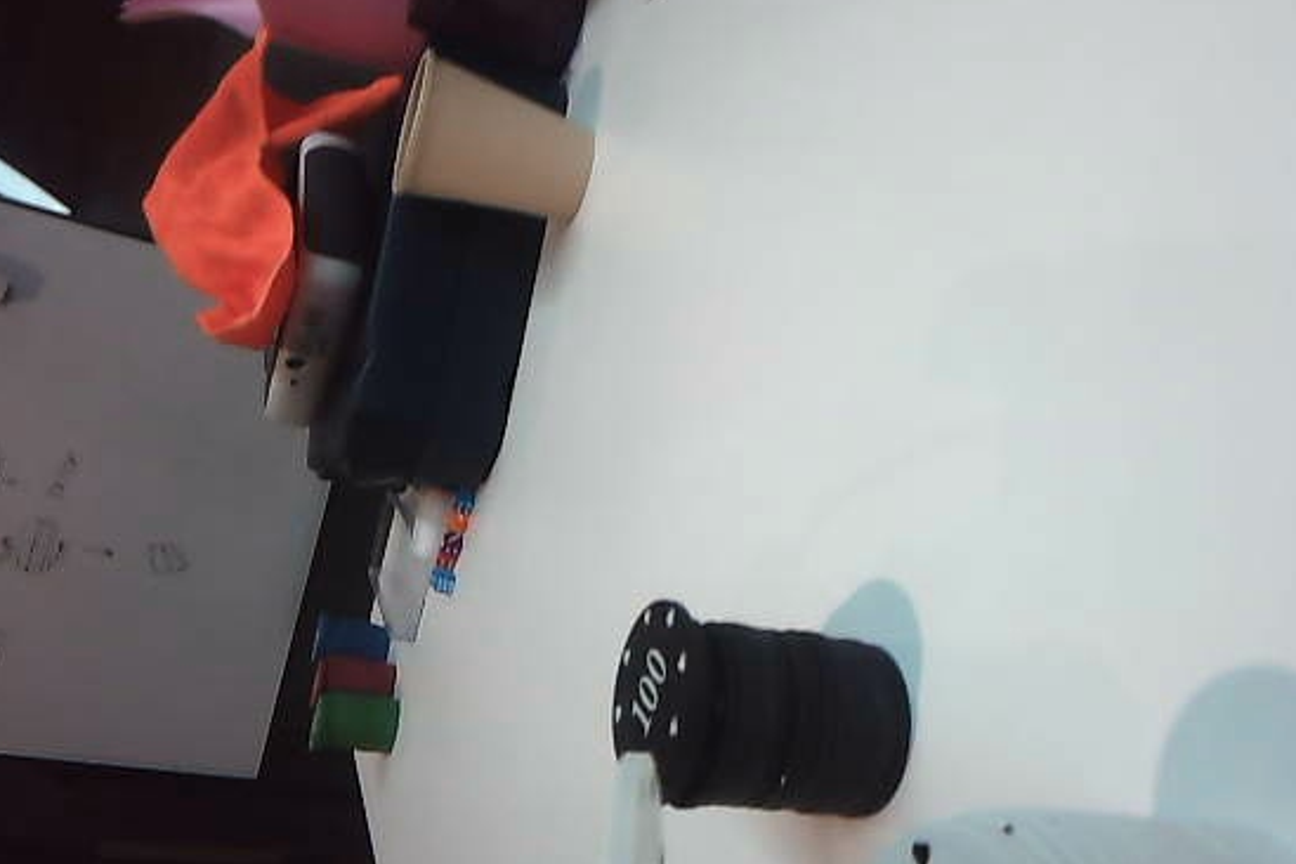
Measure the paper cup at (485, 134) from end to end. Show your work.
Real size ~ 9.7 cm
Opposite edges: (404, 121), (593, 152)
Apparent size = sqrt((593 - 404)**2 + (152 - 121)**2) = 192 px
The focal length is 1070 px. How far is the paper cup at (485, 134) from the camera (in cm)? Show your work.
Depth = focal length * real size / apparent size = 1070 * 9.7 / 192 = 54.1 cm
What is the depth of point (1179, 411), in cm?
17.9
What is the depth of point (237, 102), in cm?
67.9
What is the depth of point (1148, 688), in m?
0.172
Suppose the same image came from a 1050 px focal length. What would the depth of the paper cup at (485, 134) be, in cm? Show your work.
Depth = focal length * real size / apparent size = 1050 * 9.7 / 192 = 53.0 cm
